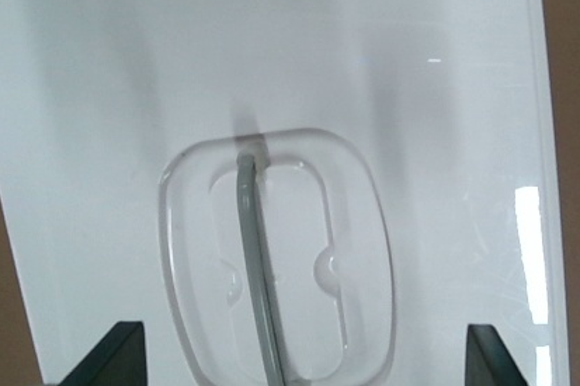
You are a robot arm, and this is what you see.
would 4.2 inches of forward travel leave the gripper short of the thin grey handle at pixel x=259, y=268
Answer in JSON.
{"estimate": false}
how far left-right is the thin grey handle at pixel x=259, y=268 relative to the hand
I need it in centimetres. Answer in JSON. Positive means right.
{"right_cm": -2.3}
